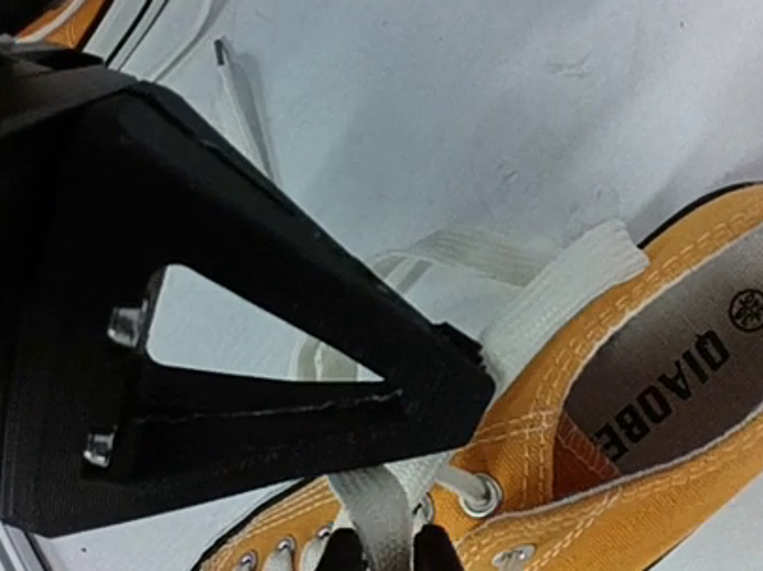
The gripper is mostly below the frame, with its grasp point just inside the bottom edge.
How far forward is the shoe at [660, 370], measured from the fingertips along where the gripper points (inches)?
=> About 2.5 inches
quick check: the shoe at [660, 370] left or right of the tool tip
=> Right
